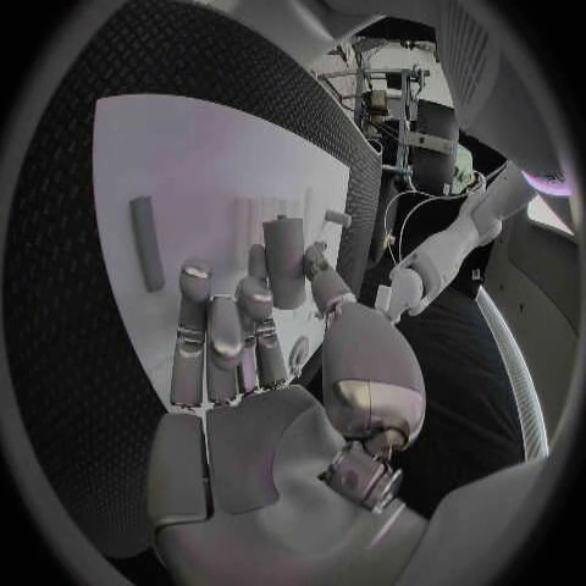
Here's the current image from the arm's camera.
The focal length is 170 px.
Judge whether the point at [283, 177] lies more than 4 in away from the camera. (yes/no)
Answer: yes
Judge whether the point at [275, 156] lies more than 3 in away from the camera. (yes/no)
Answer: yes
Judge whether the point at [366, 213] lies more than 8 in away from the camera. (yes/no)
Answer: yes
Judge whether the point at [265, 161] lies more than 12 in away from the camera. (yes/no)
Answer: no
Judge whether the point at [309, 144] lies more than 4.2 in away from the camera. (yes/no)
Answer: yes
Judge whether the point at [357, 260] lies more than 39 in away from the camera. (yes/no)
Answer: no
